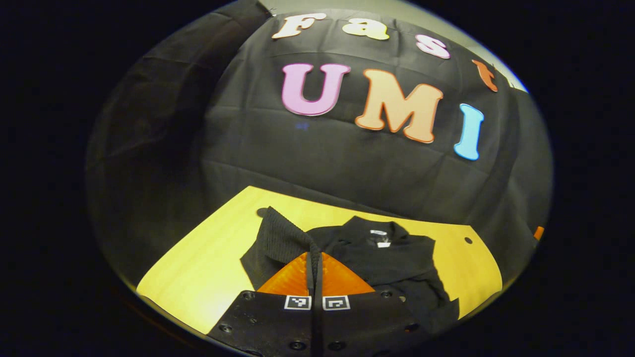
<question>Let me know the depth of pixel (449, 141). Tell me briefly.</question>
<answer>The camera is 0.463 metres from pixel (449, 141).</answer>
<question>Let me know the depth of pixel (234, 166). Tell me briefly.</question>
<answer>The camera is 0.748 metres from pixel (234, 166).</answer>
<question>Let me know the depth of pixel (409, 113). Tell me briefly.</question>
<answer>The camera is 0.488 metres from pixel (409, 113).</answer>
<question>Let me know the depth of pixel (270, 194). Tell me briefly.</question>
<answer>The camera is 0.546 metres from pixel (270, 194).</answer>
